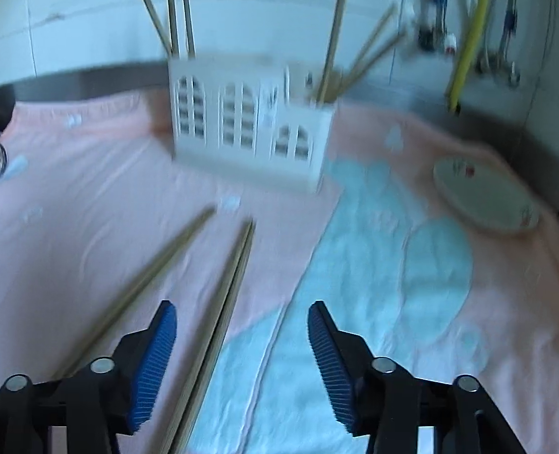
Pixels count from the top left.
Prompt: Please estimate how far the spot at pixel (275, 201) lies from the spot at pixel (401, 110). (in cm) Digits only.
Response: 28.0

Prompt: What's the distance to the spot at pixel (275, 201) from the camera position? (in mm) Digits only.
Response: 334

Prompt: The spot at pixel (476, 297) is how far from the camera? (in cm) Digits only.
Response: 25.6

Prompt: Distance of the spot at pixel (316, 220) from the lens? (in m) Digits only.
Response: 0.319

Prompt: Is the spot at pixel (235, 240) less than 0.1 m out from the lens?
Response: no

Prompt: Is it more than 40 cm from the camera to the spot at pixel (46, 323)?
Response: no

